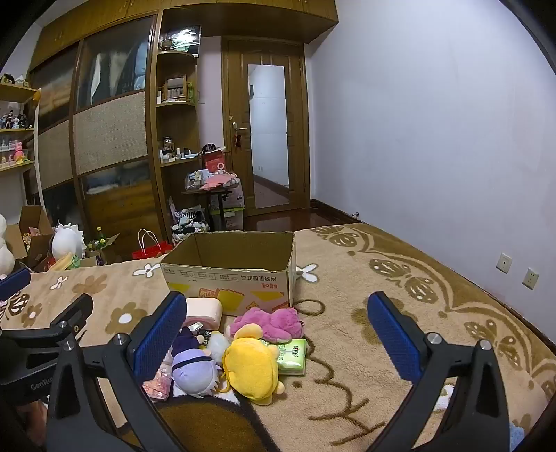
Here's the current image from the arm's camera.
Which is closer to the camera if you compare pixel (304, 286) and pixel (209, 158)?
Pixel (304, 286).

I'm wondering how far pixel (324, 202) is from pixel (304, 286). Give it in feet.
That's roughly 6.4 ft.

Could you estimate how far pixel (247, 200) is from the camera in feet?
Pixel (247, 200) sits about 7.2 ft away.

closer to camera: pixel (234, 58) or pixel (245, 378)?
Pretty sure it's pixel (245, 378).

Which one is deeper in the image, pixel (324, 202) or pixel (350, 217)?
Pixel (324, 202) is further away.

